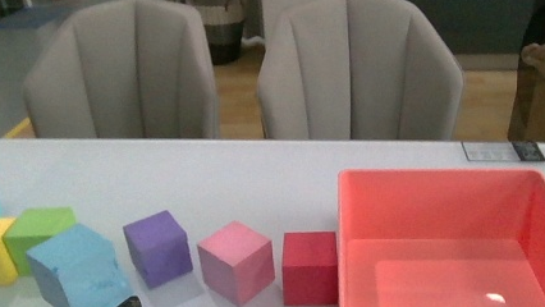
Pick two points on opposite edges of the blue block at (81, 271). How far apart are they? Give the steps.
Actual size ≈ 7.8 cm
Edges: (40, 289), (116, 257)
Size in the image = √((116 − 40)² + (289 − 257)²) = 82 px
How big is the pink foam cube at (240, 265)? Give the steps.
Actual size ≈ 8.4 cm
Edges: (217, 231), (258, 292)
Size in the image = √((258 − 217)² + (292 − 231)²) = 73 px
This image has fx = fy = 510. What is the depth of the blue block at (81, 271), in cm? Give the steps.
Depth = focal length × actual size / size in the image = 510 × 7.8 / 82 = 48.5 cm
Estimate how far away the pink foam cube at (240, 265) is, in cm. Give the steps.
Depth = focal length × actual size / size in the image = 510 × 8.4 / 73 = 58.7 cm
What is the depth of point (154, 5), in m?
1.16
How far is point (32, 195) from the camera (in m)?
0.80
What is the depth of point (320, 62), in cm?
115.8
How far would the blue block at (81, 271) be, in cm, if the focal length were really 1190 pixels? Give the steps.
Depth = focal length × actual size / size in the image = 1190 × 7.8 / 82 = 113.2 cm
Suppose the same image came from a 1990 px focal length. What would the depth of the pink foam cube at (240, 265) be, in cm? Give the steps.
Depth = focal length × actual size / size in the image = 1990 × 8.4 / 73 = 229.0 cm
